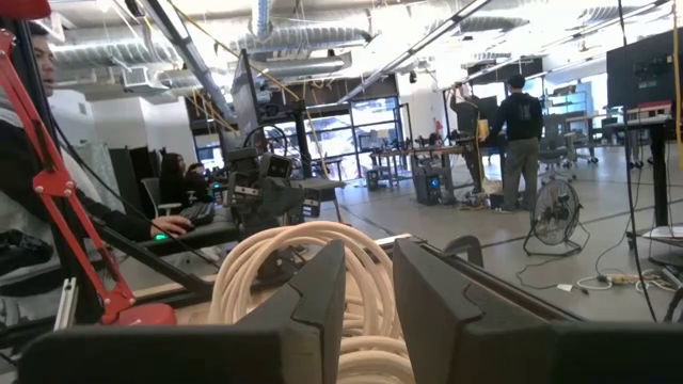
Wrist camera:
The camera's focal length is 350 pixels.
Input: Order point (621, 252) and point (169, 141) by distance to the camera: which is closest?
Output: Point (621, 252)
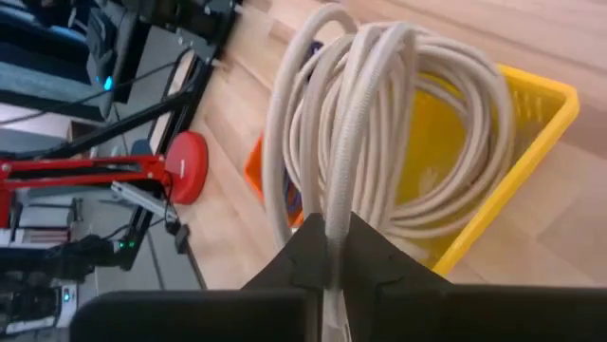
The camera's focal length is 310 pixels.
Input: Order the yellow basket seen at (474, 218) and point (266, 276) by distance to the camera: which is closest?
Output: Point (266, 276)
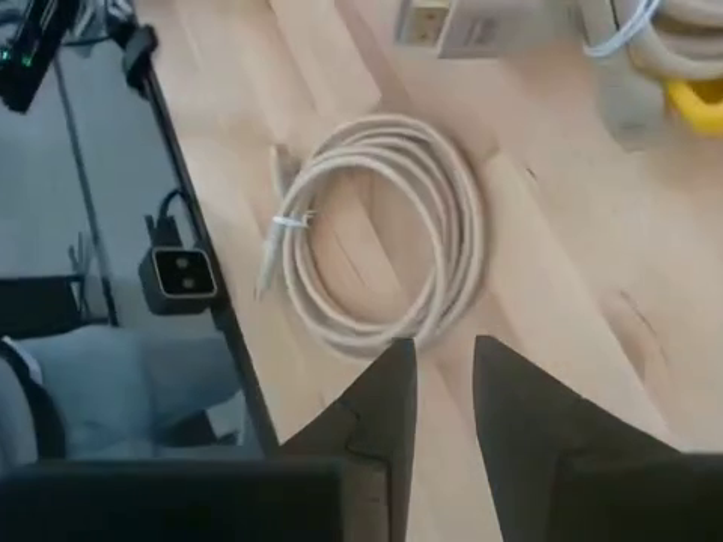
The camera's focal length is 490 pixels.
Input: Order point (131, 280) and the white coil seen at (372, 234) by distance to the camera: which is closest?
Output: The white coil seen at (372, 234)
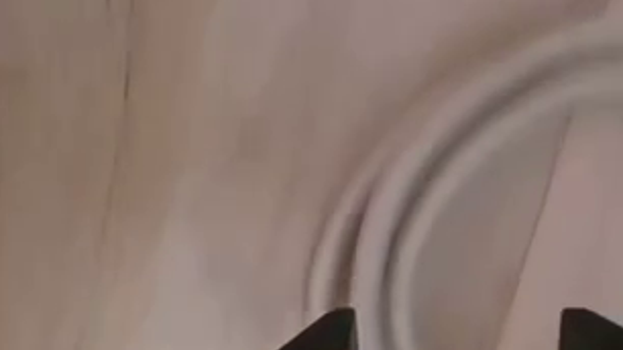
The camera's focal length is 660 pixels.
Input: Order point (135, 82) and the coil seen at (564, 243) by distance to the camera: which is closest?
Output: Point (135, 82)
